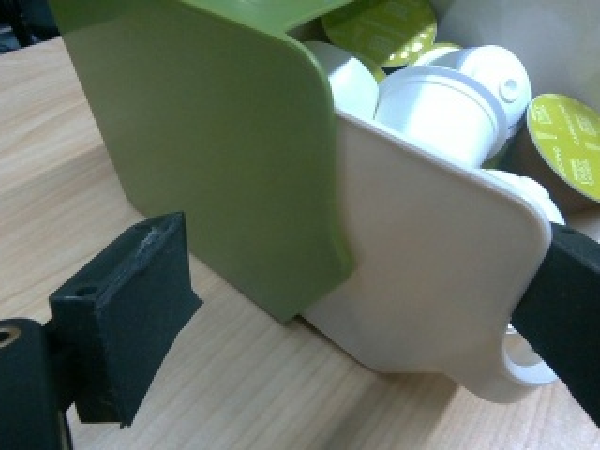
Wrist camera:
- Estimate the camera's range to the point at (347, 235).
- about 4.3 in
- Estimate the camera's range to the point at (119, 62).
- about 5.9 in
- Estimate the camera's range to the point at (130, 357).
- about 2.9 in
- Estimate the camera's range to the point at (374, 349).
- about 6.1 in
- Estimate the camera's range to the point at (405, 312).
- about 4.3 in
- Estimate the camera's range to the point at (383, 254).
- about 3.9 in
